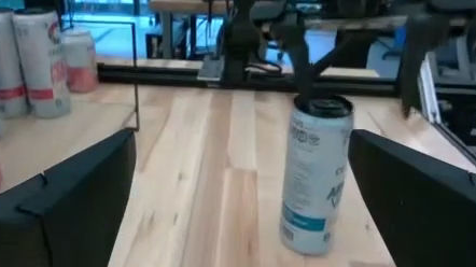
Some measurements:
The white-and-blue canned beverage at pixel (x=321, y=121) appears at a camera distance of 0.296 m.
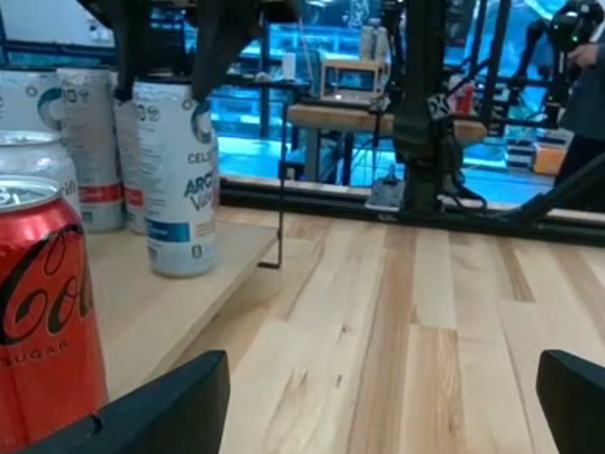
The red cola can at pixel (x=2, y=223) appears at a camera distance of 0.190 m.
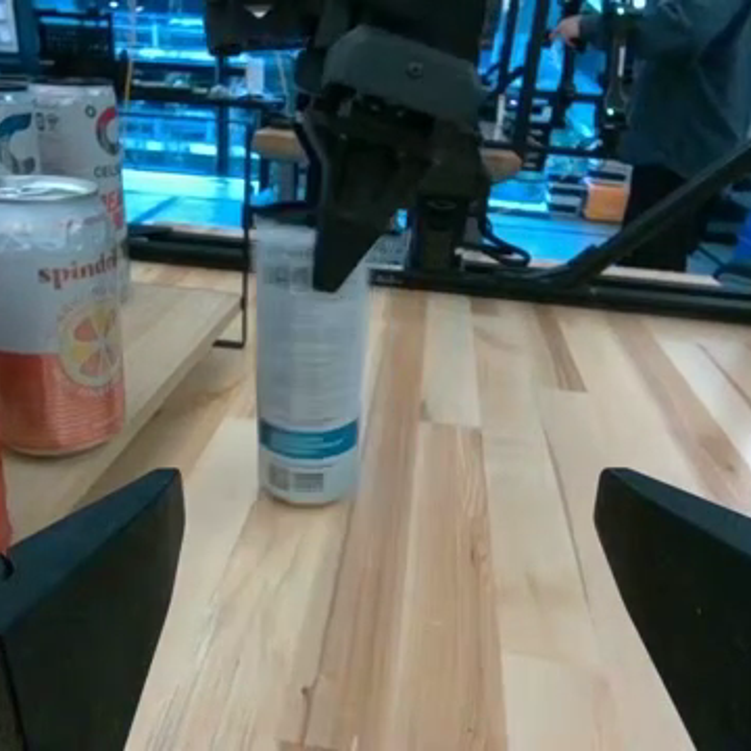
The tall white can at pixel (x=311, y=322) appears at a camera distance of 0.320 m.
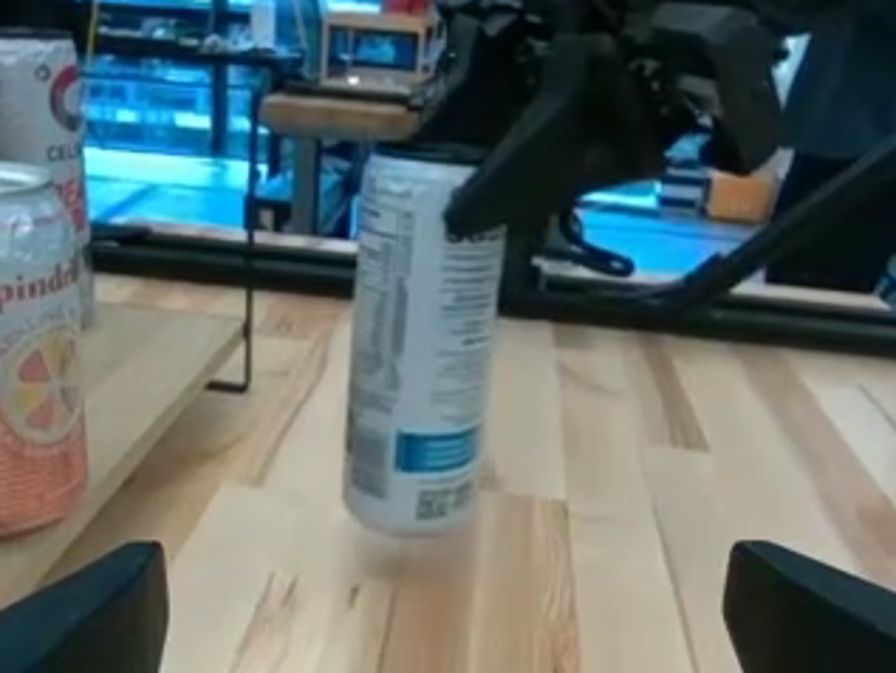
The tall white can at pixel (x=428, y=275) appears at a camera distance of 0.338 m.
